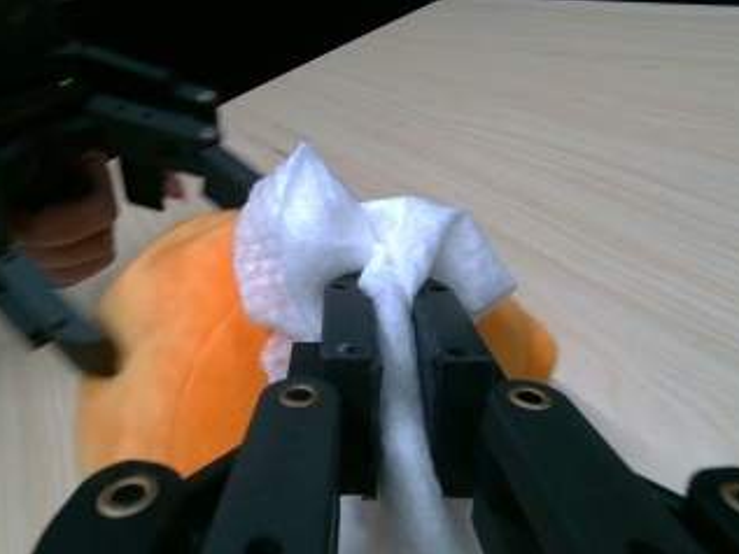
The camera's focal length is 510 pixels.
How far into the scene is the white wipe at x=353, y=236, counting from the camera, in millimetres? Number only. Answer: 93
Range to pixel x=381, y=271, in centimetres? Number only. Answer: 9.5
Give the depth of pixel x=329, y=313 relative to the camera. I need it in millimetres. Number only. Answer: 84
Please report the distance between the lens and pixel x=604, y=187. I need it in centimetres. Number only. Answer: 27.7
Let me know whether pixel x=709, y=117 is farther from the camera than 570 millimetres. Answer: no
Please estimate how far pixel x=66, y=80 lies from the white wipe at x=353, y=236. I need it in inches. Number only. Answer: 5.9
